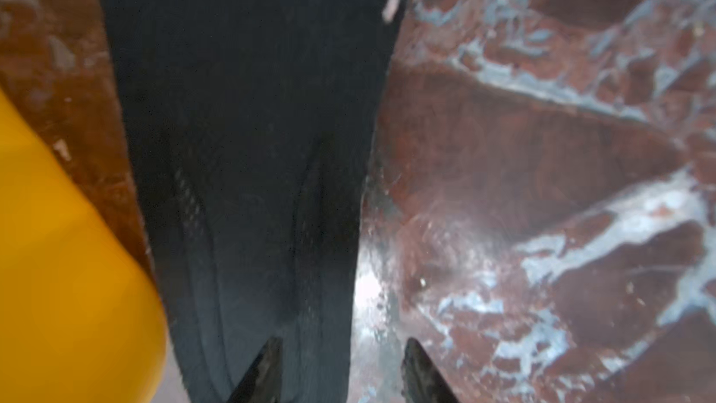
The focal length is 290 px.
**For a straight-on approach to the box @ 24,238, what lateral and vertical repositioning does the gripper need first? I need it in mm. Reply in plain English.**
In the plane at right angles to the fingers, the tool must move to align with the box @ 24,238 by 79 mm to the left and 44 mm up.

